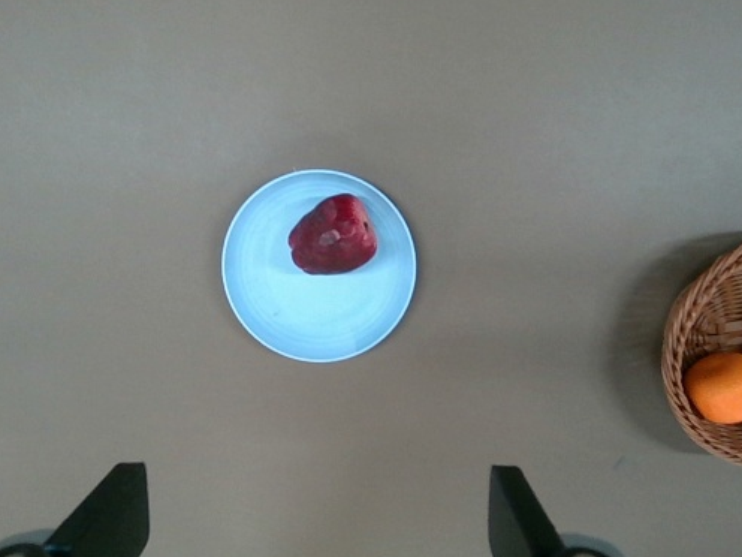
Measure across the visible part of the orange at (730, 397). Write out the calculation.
Actual size ≈ 6.8 cm
Edges: (714, 354), (740, 421)
Size in the image = √((740 − 714)² + (421 − 354)²) = 72 px
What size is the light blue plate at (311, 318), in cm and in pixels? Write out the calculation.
Actual size ≈ 19.8 cm
Edges: (222, 265), (415, 265)
Size in the image = 415 − 222 = 193 px
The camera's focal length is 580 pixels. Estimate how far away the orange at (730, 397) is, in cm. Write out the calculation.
Depth = focal length × actual size ÷ size in the image = 580 × 6.8 ÷ 72 = 54.8 cm
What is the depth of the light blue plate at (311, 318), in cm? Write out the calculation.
Depth = focal length × actual size ÷ size in the image = 580 × 19.8 ÷ 193 = 59.5 cm
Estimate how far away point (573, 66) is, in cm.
58.4
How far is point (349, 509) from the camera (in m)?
0.662
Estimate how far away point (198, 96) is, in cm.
58.9
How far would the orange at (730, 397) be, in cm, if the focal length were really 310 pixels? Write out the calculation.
Depth = focal length × actual size ÷ size in the image = 310 × 6.8 ÷ 72 = 29.3 cm
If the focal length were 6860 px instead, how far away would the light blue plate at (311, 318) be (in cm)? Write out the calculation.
Depth = focal length × actual size ÷ size in the image = 6860 × 19.8 ÷ 193 = 703.8 cm
